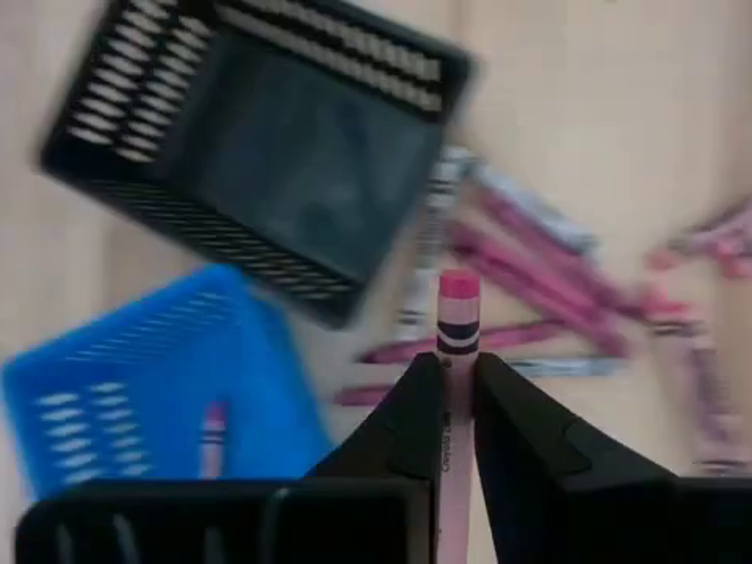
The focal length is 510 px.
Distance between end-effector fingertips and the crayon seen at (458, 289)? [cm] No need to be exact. 2
